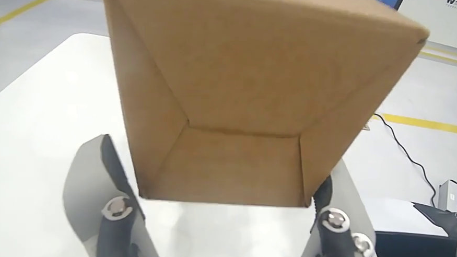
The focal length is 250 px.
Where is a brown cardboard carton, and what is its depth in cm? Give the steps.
Pixel: (253, 67)
Endpoints: (115, 69), (395, 83)
Size in the image = sqrt((395 - 115)^2 + (83 - 69)^2) = 280 px
Real size ≈ 7.6 cm
Distance = focal length * real size / size in the image = 250 * 7.6 / 280 = 6.8 cm
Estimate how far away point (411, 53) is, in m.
0.062
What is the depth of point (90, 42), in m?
0.584
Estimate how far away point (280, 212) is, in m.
0.338
